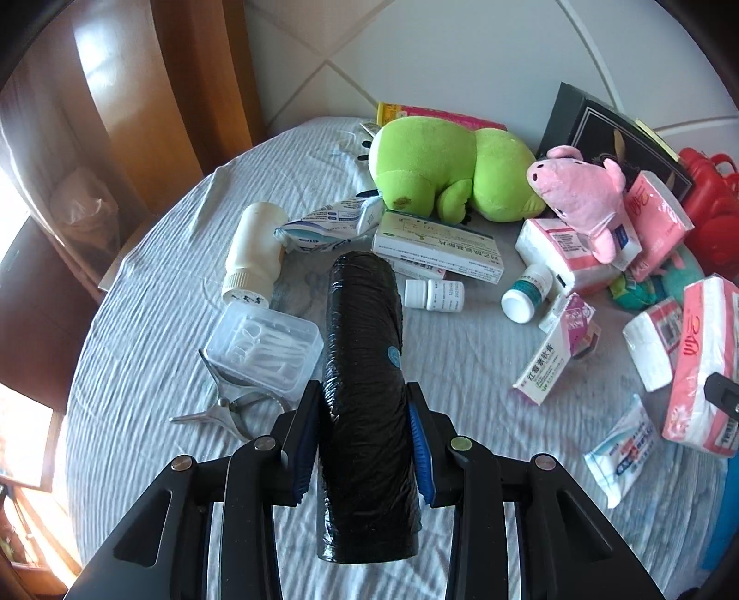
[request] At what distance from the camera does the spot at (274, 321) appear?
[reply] About 243 mm.
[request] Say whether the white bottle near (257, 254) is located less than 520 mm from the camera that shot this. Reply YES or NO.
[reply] YES.
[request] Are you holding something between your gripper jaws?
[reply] Yes, a shiny black wrapped cylinder is between my gripper jaws.
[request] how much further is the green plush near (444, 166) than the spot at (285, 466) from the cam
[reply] About 185 mm.
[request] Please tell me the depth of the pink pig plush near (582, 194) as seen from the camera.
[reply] About 186 mm.
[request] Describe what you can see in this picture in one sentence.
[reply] A black gripper holds a black wrapped cylinder over a table with a wrinkled pale cloth, where plush toys, bottles, small boxes, tissue packs and a metal tool are scattered.
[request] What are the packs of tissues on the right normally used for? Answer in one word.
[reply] Wiping
